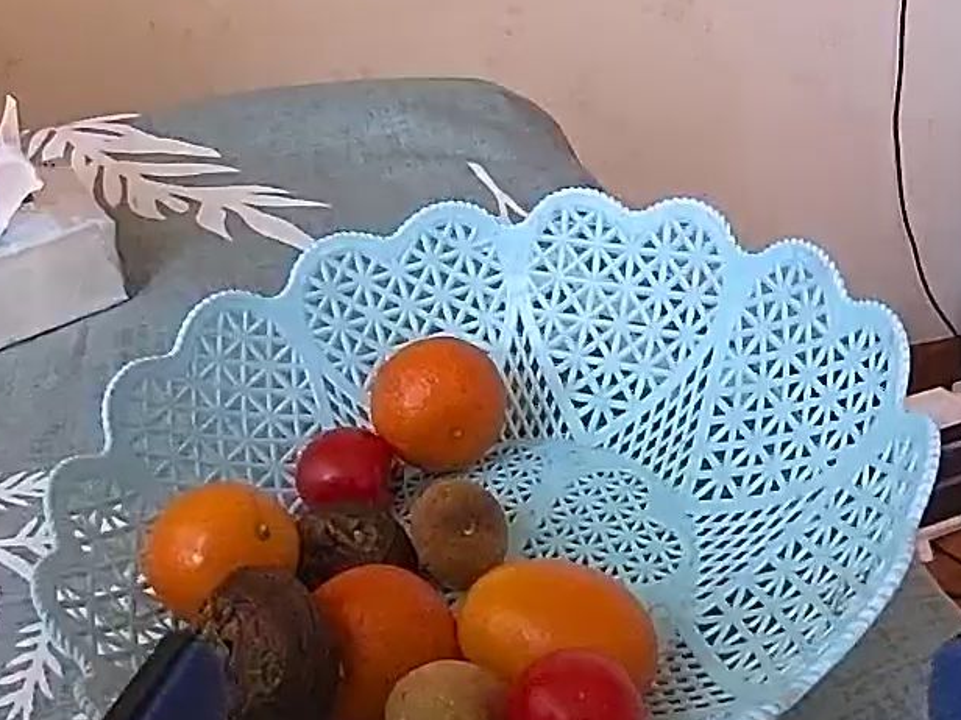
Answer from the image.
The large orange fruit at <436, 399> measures 3.9 centimeters across.
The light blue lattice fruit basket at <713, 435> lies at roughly 27.0 centimeters from the camera.
